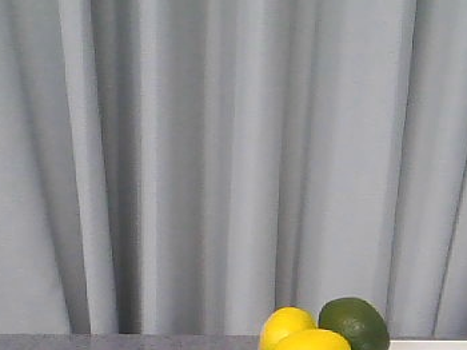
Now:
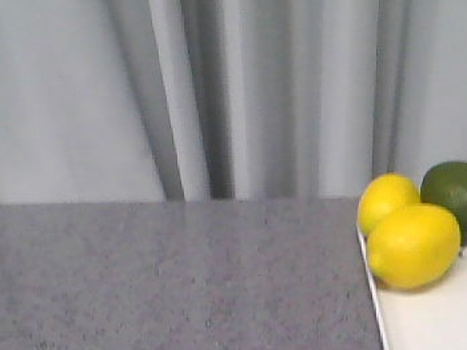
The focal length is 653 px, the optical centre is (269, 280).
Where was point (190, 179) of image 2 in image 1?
[98, 315]
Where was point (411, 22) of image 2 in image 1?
[307, 183]
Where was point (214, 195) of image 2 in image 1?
[121, 331]
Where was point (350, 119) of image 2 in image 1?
[254, 263]
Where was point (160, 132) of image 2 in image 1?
[72, 269]
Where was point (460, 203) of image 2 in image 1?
[353, 332]
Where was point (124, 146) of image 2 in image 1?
[35, 279]
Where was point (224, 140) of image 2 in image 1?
[135, 280]
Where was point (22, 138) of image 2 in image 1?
out of view
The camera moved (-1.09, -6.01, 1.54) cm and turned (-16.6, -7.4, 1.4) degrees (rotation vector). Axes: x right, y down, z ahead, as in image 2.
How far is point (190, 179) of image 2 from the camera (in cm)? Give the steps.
Same point in image 1: (98, 315)
Lens distortion: small
Without the rotation = (98, 315) rotated by (16.6, 7.4, -1.4) degrees = (182, 127)
Parallax in y = 127 - 179 = -52 px
Pixels from centre = 127 - 280 = -153 px
Depth = (focal length × move down - pixels from centre × move ahead) / parallax = (653 × (-6.01) - (-153) × 1.54) / (-52) = (-3924.53 - (-235.62)) / (-52) = -3688.91 / (-52) = 70.9 cm
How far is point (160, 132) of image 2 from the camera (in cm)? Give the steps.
Same point in image 1: (72, 269)
Lens distortion: small
Without the rotation = (72, 269) rotated by (16.6, 7.4, -1.4) degrees = (152, 80)
Parallax in y = 80 - 132 = -52 px
Pixels from centre = 80 - 280 = -200 px
Depth = (focal length × move down - pixels from centre × move ahead) / parallax = (653 × (-6.01) - (-200) × 1.54) / (-52) = (-3924.53 - (-308)) / (-52) = -3616.53 / (-52) = 69.5 cm
